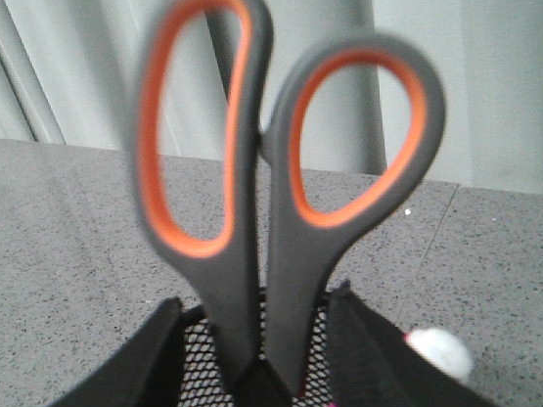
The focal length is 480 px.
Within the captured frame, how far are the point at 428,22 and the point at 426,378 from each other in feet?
1.042

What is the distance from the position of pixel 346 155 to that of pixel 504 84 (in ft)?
0.474

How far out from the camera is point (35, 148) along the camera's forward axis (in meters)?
0.636

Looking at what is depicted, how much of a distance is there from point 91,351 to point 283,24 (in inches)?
11.30

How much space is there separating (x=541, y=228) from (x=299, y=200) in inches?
11.41

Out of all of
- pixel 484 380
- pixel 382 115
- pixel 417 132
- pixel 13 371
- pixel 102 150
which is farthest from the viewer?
pixel 102 150

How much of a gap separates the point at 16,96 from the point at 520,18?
60.9 cm

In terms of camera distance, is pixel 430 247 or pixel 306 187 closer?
pixel 430 247

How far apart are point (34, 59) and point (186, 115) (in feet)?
0.730

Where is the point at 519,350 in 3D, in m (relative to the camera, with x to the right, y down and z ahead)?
(0.122, 0.073, 0.243)

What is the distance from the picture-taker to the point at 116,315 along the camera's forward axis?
313 mm

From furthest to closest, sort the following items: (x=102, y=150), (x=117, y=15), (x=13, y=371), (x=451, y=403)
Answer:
1. (x=102, y=150)
2. (x=117, y=15)
3. (x=13, y=371)
4. (x=451, y=403)

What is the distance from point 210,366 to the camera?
15.7cm

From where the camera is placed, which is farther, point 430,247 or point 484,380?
point 430,247

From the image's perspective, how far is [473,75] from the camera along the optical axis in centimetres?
34.2

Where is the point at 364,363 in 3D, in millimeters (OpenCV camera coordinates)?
(16, 28, 85)

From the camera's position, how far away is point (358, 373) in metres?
0.089

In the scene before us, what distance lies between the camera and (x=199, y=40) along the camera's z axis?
0.451 m

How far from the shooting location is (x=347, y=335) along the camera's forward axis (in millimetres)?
96

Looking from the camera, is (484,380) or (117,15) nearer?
(484,380)

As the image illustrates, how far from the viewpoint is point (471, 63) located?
338 mm

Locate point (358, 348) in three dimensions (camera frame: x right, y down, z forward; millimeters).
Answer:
(16, 27, 89)

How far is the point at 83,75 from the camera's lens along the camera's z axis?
0.545m
